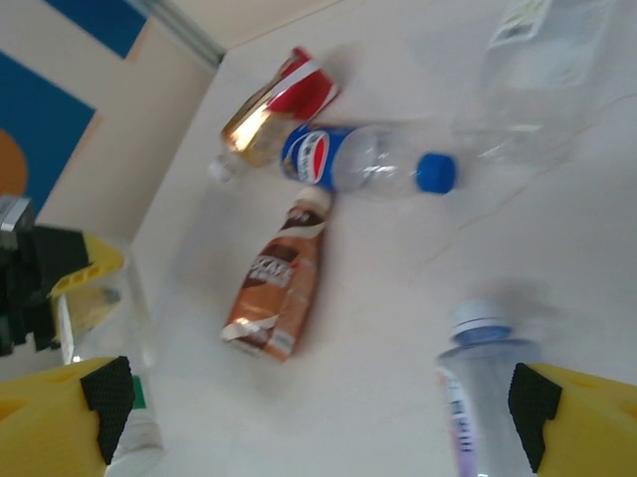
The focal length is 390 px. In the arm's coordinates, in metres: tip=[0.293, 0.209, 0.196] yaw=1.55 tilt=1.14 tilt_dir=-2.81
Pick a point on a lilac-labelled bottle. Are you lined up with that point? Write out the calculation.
Lilac-labelled bottle: pixel (482, 397)
Spot straight below the gripper: (484, 425)
Error right in the picture ≈ 0.001 m
Error up in the picture ≈ 0.012 m
Picture right, in the arm's axes = (cos(yaw), sin(yaw)) = (cos(1.55), sin(1.55)) = (0.021, 1.000)
Picture up, in the arm's axes = (-sin(yaw), cos(yaw)) = (-1.000, 0.021)
Move = error right · picture right + error up · picture up = 0.001 · (0.021, 1.000) + 0.012 · (-1.000, 0.021) = (-0.012, 0.001) m
Target = tip + move = (0.293, 0.209) + (-0.012, 0.001) = (0.281, 0.210) m
Distance to move = √((-0.012)² + 0.001²) = 0.012 m
Lined up (within 0.02 m)? 0.012 < 0.02, so yes
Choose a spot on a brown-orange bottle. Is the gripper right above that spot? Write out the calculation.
Brown-orange bottle: pixel (279, 288)
Spot straight below the gripper: (484, 425)
Error right in the picture ≈ -0.142 m
Error up in the picture ≈ 0.109 m
Picture right, in the arm's axes = (cos(yaw), sin(yaw)) = (cos(1.55), sin(1.55)) = (0.021, 1.000)
Picture up, in the arm's axes = (-sin(yaw), cos(yaw)) = (-1.000, 0.021)
Move = error right · picture right + error up · picture up = -0.142 · (0.021, 1.000) + 0.109 · (-1.000, 0.021) = (-0.112, -0.140) m
Target = tip + move = (0.293, 0.209) + (-0.112, -0.140) = (0.181, 0.069) m
Distance to move = √((-0.112)² + (-0.140)²) = 0.179 m
Lined up (within 0.02 m)? 0.179 ≥ 0.02, so no
